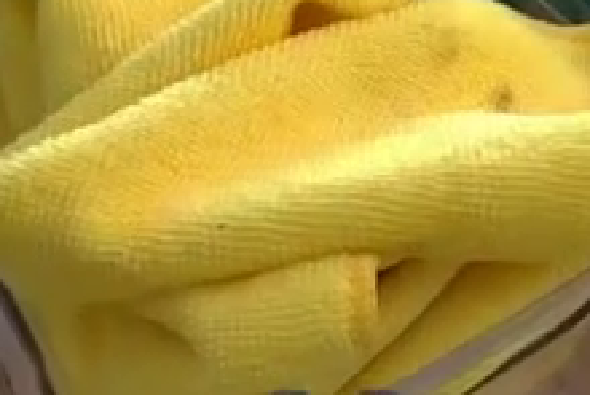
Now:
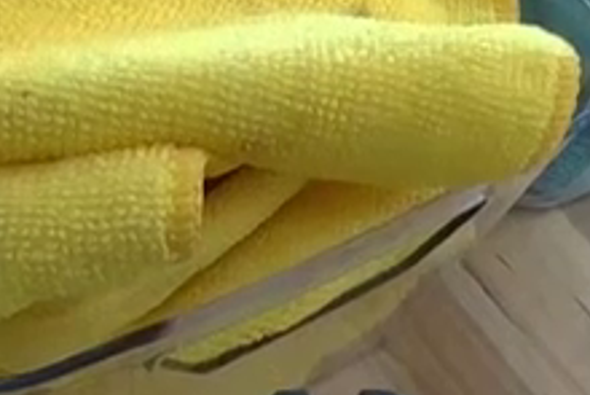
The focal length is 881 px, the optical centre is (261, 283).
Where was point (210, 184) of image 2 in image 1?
[382, 277]
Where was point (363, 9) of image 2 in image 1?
[506, 93]
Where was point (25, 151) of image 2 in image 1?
[224, 273]
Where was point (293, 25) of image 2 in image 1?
[441, 133]
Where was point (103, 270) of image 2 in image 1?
[298, 366]
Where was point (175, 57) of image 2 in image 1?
[341, 178]
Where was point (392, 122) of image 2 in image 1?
[540, 208]
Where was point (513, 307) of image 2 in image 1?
out of view
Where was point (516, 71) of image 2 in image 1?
out of view
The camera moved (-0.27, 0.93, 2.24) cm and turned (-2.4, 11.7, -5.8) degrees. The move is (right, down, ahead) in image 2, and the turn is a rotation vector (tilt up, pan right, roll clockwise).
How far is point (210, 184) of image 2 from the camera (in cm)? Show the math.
Same point in image 1: (382, 277)
Lens distortion: small
Without the rotation = (382, 277) rotated by (2.4, -11.7, 5.8) degrees = (203, 243)
Parallax in y = 243 - 184 = 59 px
Pixels from centre = 243 - 283 = -40 px
Depth = (focal length × move down - pixels from centre × move ahead) / parallax = (881 × 0.93 - (-40) × 2.24) / 59 = (819.33 - (-89.6)) / 59 = 908.93 / 59 = 15.4 cm
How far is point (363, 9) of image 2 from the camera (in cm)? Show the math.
Same point in image 1: (506, 93)
Lens distortion: small
Without the rotation = (506, 93) rotated by (2.4, -11.7, 5.8) degrees = (341, 78)
Parallax in y = 78 - 9 = 69 px
Pixels from centre = 78 - 283 = -205 px
Depth = (focal length × move down - pixels from centre × move ahead) / parallax = (881 × 0.93 - (-205) × 2.24) / 69 = (819.33 - (-459.2)) / 69 = 1278.53 / 69 = 18.5 cm
